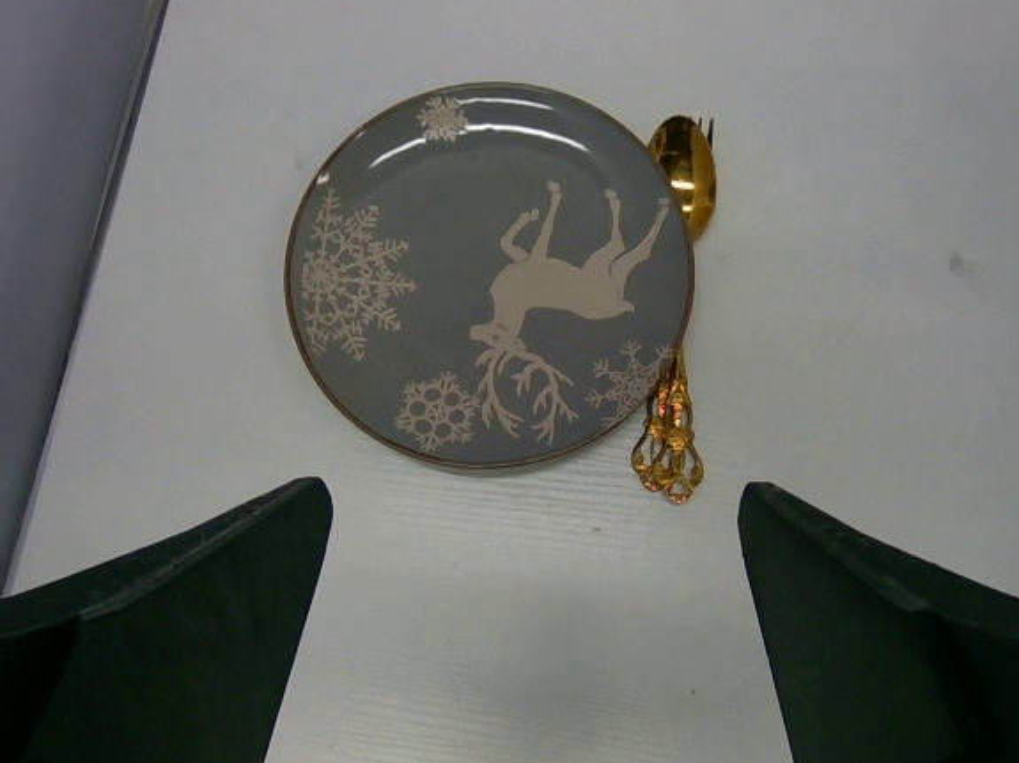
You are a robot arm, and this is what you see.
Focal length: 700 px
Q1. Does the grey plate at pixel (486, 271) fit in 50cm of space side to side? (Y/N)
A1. Y

